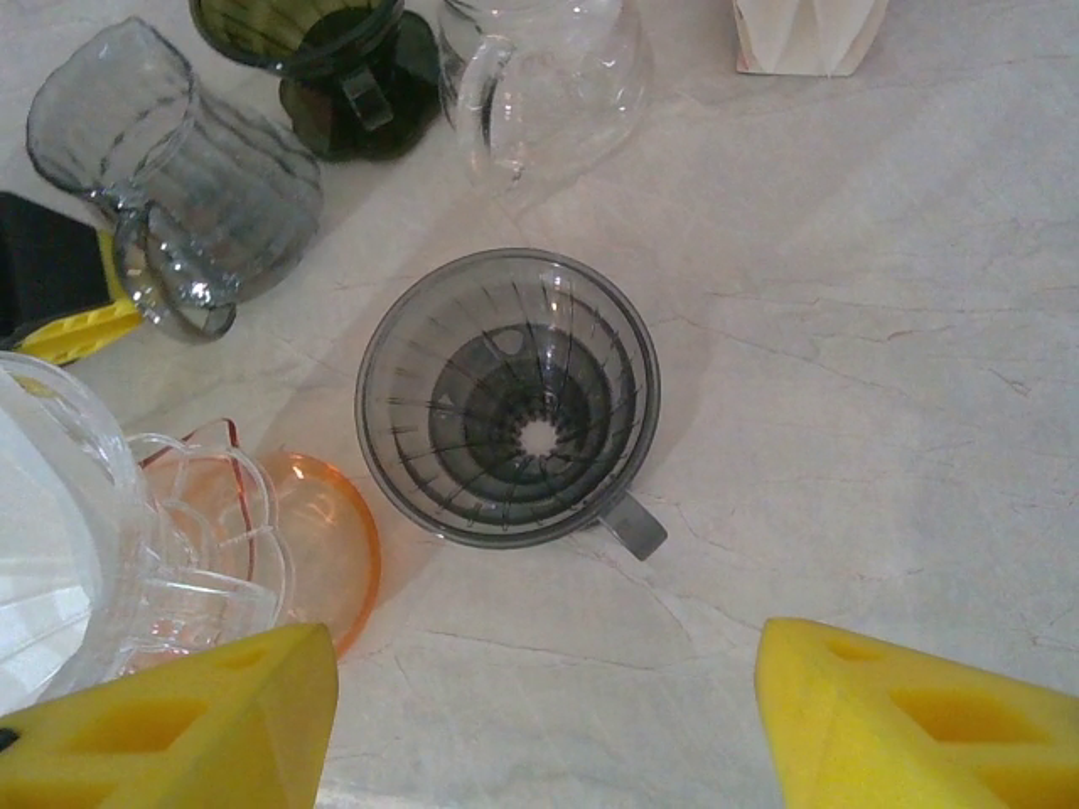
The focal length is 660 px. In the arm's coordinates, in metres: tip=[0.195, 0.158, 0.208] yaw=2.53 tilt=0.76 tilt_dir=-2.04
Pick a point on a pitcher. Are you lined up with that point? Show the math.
Pitcher: at (208, 189)
Going straight down, the gripper lands at: (607, 623)
Error right in the picture ~ -0.159 m
Error up in the picture ~ 0.179 m
Picture right, in the arm's axes = (cos(yaw), sin(yaw)) = (cos(2.53), sin(2.53)) = (-0.819, 0.574)
Picture up, in the arm's axes = (-sin(yaw), cos(yaw)) = (-0.574, -0.819)
Move = error right * picture right + error up * picture up = -0.159 * (-0.819, 0.574) + 0.179 * (-0.574, -0.819) = (0.027, -0.238) m
Goal = tip + move = (0.195, 0.158) + (0.027, -0.238) = (0.222, -0.080) m
Distance to move = sqrt(0.027**2 + (-0.238)**2) = 0.240 m
Lined up (within 0.02 m)? 0.240 >= 0.02, so no
